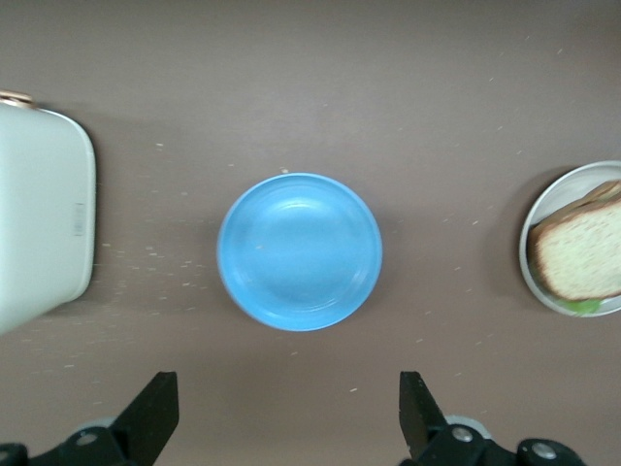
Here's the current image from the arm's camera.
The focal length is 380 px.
Centring the white toaster horizontally in the photo means moving it to the right.
To reach the white toaster, the beige plate located at (585, 179) would have to move horizontally in the image, toward the left.
from the camera's view, the beige plate located at (585, 179) is, relative to the blue plate located at (301, 240), on the right.
